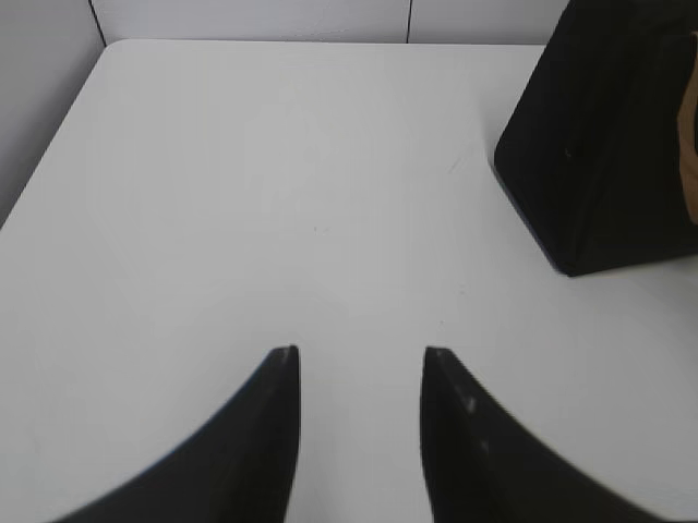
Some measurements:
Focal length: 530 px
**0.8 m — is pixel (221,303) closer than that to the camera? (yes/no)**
Yes.

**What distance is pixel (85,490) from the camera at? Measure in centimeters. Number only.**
32.7

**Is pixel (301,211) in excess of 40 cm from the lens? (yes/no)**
Yes.

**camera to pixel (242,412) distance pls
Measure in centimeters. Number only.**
8.8

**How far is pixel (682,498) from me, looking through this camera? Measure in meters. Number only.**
0.327

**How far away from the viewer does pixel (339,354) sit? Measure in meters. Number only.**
0.392

